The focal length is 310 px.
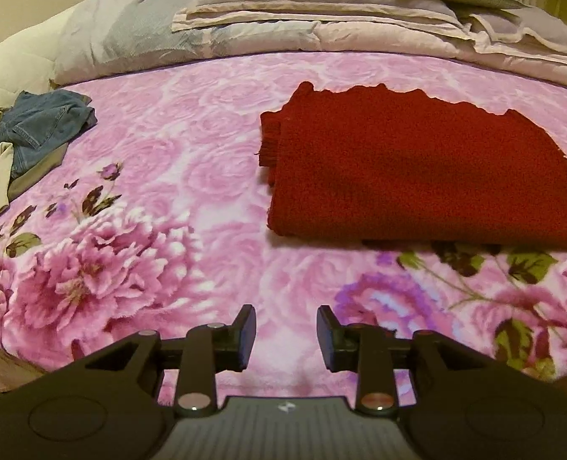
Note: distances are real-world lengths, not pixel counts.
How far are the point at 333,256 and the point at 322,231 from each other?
0.083ft

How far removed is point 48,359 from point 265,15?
31.32 inches

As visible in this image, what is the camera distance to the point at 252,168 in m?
0.381

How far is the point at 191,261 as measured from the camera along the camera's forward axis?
29.5cm

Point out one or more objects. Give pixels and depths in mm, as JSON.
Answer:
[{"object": "dark red knitted garment", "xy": [423, 169], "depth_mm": 299}, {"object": "pink floral blanket", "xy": [175, 144], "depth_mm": 439}]

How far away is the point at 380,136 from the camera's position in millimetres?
333

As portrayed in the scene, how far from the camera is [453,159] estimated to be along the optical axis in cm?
30.2

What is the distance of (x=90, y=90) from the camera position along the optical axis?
2.275 ft

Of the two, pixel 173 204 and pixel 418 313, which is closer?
pixel 418 313

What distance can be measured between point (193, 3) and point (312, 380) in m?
0.849

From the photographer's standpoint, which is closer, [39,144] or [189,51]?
[39,144]

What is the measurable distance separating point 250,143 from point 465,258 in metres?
0.306

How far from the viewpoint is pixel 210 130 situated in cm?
45.7

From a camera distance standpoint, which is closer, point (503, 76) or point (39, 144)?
point (39, 144)

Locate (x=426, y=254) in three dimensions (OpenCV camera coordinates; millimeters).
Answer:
(137, 23, 279)

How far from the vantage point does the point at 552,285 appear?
0.774 ft

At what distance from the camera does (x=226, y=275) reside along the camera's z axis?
0.281 m

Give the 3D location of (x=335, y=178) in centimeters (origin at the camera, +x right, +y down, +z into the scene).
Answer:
(4.9, -4.9, 29.4)
